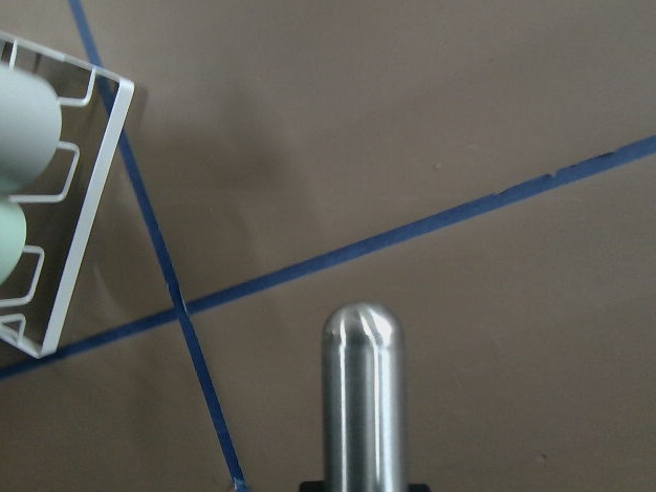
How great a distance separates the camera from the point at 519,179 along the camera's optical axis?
29.5 cm

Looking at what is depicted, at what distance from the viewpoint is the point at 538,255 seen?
0.294 metres

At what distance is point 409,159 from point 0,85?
23.4cm

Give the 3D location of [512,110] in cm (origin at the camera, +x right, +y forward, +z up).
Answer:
(11.2, 29.4, 8.2)

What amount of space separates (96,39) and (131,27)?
1.20 inches

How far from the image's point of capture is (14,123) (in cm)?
26.5

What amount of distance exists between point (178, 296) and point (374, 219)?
0.156 metres

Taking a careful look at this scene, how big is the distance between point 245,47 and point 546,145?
0.207 m

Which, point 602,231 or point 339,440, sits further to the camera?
point 602,231

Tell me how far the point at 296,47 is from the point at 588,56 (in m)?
0.180

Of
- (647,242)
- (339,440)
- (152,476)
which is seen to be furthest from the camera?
(152,476)

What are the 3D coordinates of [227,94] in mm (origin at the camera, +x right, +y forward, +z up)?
(-70, 342, 106)

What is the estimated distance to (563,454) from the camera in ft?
0.966

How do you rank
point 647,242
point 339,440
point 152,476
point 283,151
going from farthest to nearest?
point 152,476, point 283,151, point 647,242, point 339,440

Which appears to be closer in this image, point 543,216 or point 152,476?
point 543,216

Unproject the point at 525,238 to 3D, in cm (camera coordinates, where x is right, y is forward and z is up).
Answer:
(12.0, 29.6, 0.4)

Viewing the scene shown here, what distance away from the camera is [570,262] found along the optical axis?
290mm

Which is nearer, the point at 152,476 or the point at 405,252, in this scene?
the point at 405,252

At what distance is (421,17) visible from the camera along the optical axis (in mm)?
306

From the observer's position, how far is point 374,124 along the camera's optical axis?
12.47 inches

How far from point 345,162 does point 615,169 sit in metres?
0.161

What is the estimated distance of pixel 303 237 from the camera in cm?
33.3

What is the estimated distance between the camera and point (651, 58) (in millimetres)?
274
